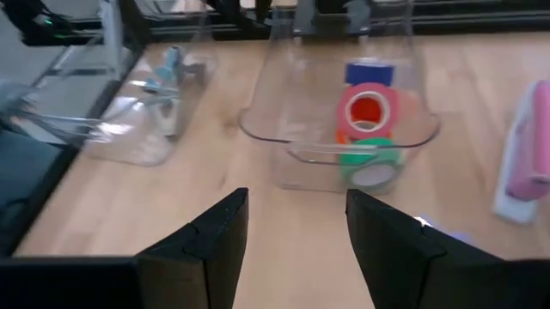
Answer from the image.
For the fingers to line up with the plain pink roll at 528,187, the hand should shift 0.217 m to the right.
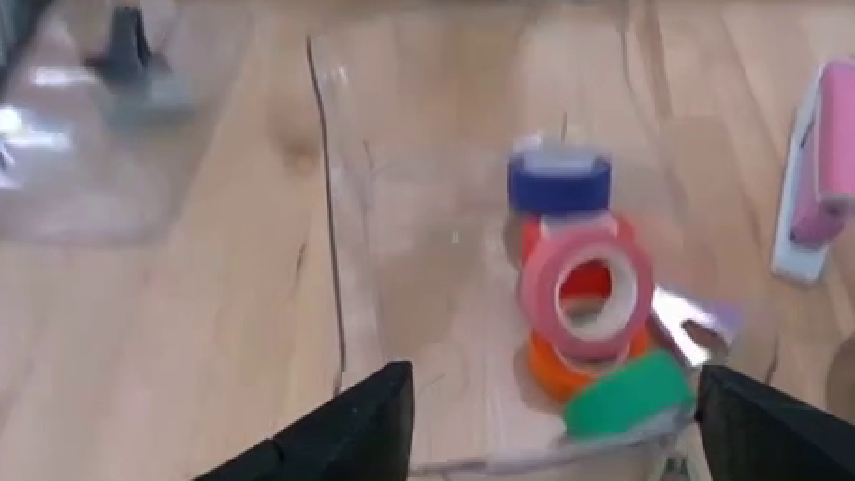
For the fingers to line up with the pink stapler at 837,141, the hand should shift 0.177 m to the right.
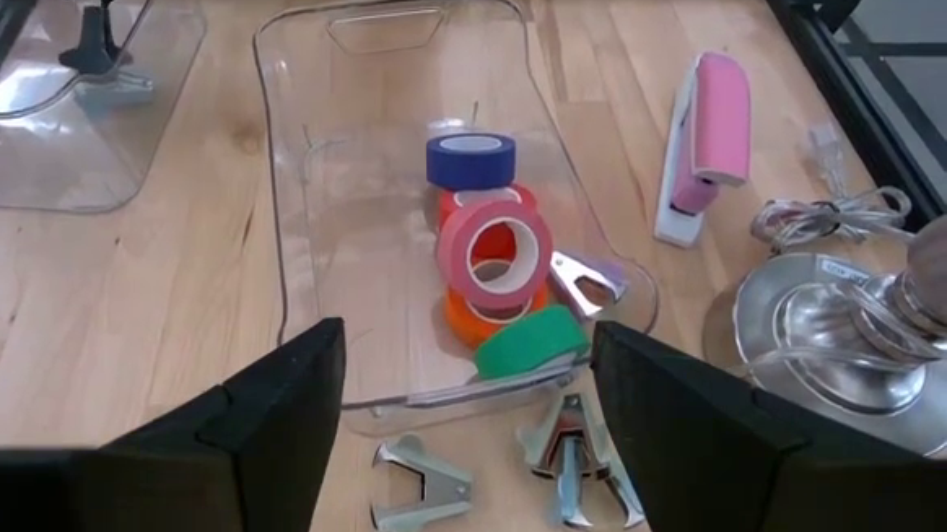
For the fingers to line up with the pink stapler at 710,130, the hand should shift 0.173 m to the right.
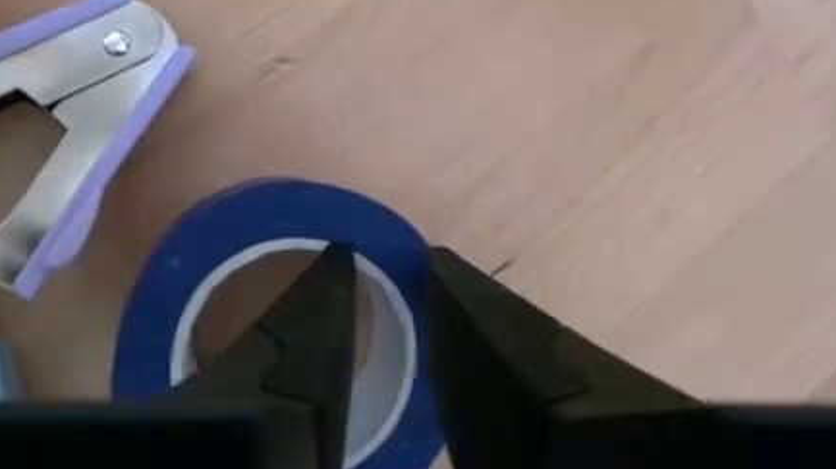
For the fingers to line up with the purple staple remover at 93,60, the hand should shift 0.050 m to the left.
